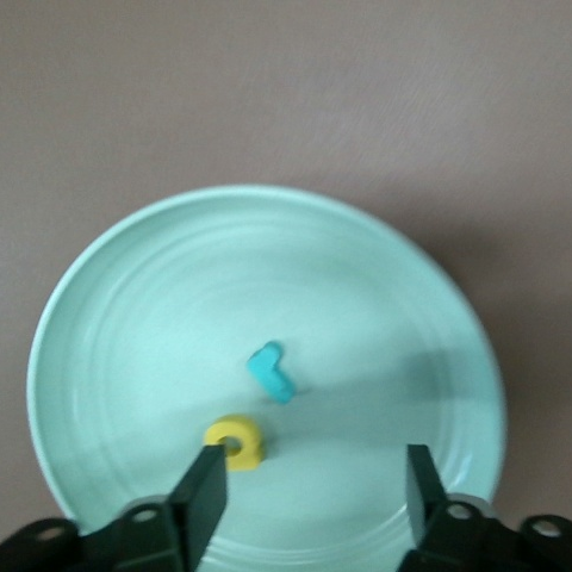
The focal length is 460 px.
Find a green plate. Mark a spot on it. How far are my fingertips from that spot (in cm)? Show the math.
Where the fingertips would meet: pixel (315, 465), depth ≈ 16.4 cm
Green plate: pixel (156, 318), depth ≈ 20.4 cm
Forward = object depth − fingertip depth = 20.4 − 16.4 = 4.0 cm
Right of the fingertips ≈ -7.3 cm
Down from the fingertips ≈ -5.0 cm
Distance = √(forward² + right² + down²) = √(4.0² + (-7.3)² + (-5.0)²) = 9.7 cm
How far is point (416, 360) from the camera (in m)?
0.196
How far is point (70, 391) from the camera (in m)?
0.203
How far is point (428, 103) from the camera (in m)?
0.182
